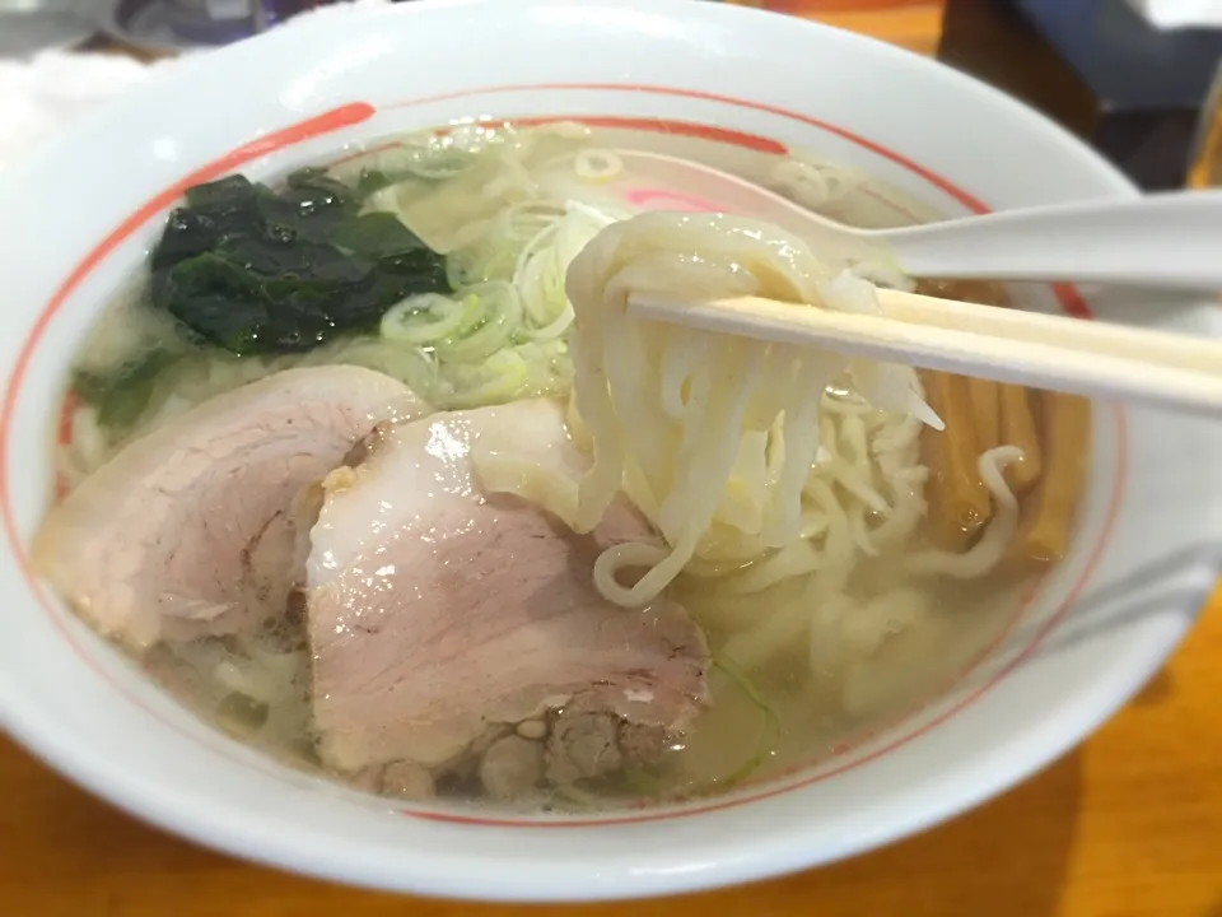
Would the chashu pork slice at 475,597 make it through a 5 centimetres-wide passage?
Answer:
no
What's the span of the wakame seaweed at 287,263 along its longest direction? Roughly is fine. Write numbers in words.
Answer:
six centimetres
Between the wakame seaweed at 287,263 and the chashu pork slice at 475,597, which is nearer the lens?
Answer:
the chashu pork slice
